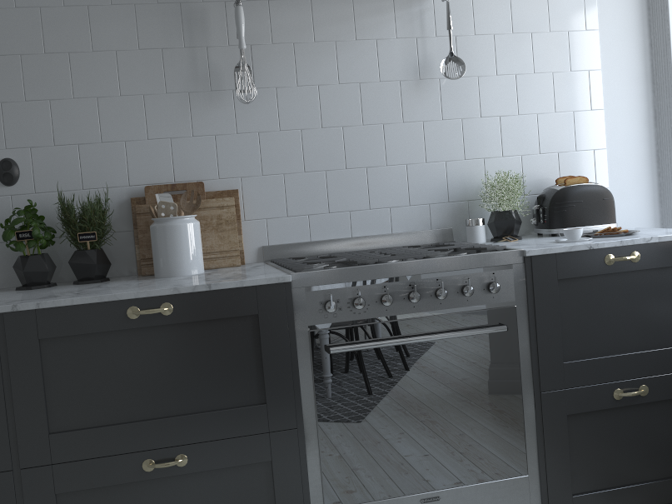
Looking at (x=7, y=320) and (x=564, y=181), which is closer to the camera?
(x=7, y=320)

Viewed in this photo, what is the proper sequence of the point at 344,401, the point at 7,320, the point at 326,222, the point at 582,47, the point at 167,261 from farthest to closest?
the point at 582,47 → the point at 326,222 → the point at 167,261 → the point at 344,401 → the point at 7,320

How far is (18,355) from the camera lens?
2.09 m

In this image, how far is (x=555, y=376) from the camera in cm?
248

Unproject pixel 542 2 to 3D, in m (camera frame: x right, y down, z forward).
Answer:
(0.85, -1.03, 3.07)

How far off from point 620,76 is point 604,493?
1.71m

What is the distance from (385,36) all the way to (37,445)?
1940 millimetres

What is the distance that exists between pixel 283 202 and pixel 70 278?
845 mm

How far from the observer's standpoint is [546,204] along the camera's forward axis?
293cm

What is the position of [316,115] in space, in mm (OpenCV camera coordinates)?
(-75, -533, 2876)

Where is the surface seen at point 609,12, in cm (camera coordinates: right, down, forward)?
(116, -101, 314)

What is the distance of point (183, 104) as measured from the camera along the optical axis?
2756 mm

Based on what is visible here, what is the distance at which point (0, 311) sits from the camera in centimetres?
206

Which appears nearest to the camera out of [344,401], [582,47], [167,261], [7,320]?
[7,320]

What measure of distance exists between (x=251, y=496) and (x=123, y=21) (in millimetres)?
1739

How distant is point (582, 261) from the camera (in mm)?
2481

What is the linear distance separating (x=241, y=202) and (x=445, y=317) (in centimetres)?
93

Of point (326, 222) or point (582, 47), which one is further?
point (582, 47)

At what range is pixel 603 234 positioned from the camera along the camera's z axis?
110 inches

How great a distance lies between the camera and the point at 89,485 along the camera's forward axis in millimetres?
2149

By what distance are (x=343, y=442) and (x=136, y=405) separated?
0.65 m

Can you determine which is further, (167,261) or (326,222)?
(326,222)

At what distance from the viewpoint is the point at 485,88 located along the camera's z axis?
303cm
